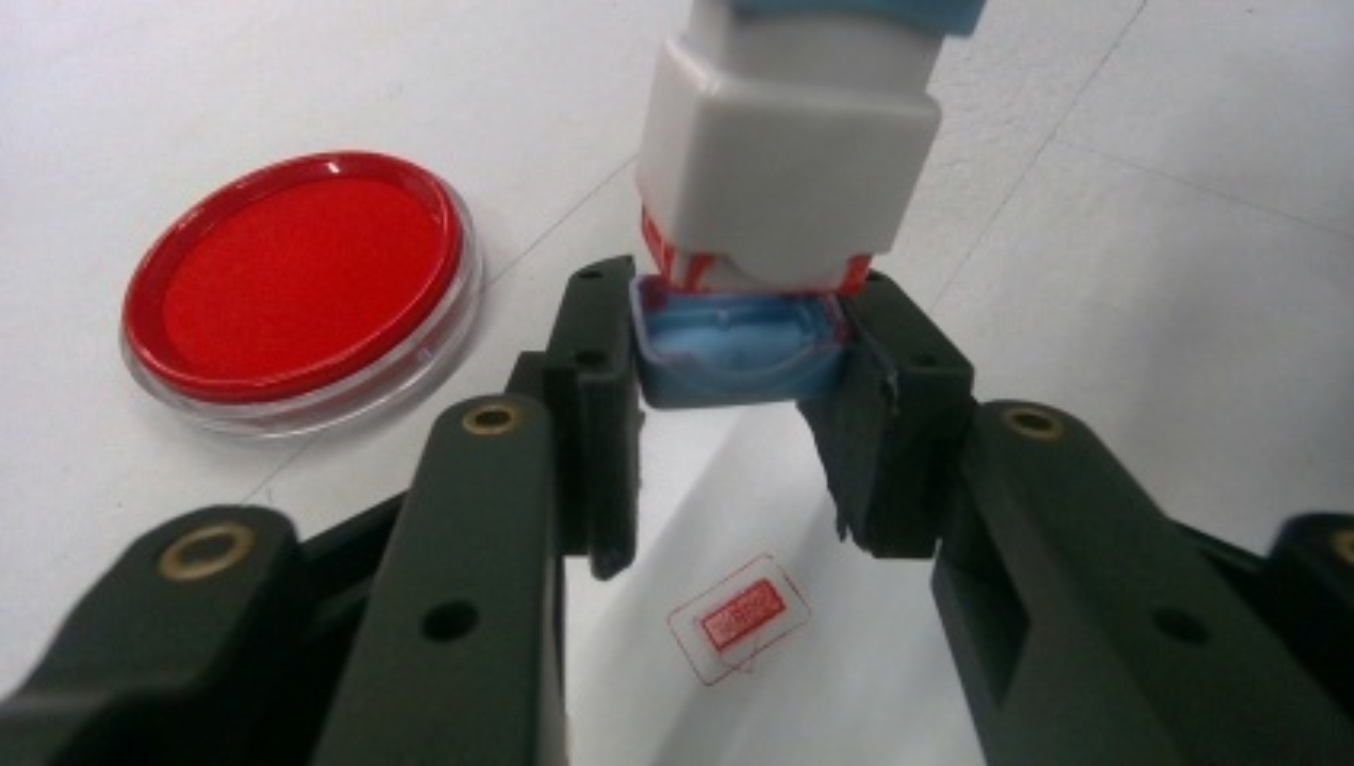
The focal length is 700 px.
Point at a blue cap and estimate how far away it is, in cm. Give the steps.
Pixel: (736, 346)
Endpoints: (637, 341), (844, 341)
Size in the image = 844 - 637 = 207 px
Real size ≈ 2.4 cm
Distance = focal length · real size / size in the image = 700 · 2.4 / 207 = 8.1 cm
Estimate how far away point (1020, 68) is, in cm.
20.8
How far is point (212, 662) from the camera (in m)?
0.04
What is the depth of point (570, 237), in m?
0.18
